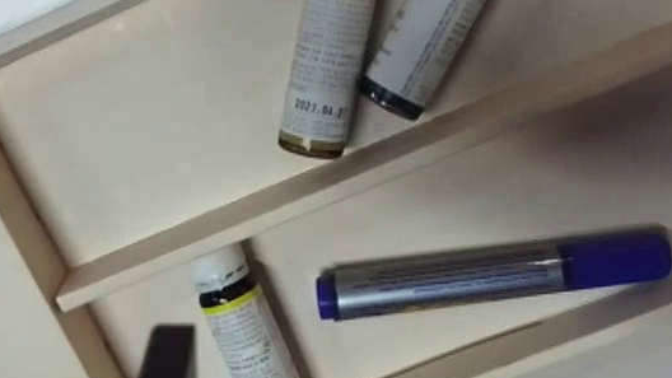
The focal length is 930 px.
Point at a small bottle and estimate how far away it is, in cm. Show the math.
Location: (259, 355)
Edge pixels: (220, 356), (280, 331)
Apparent span = √((280 - 220)² + (356 - 331)²) = 65 px
Physical span ≈ 2.4 cm
Depth = focal length × physical span / apparent span = 930 × 2.4 / 65 = 34.3 cm
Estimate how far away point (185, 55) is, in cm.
33.3
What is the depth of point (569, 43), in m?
0.326
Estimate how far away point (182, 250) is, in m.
0.333
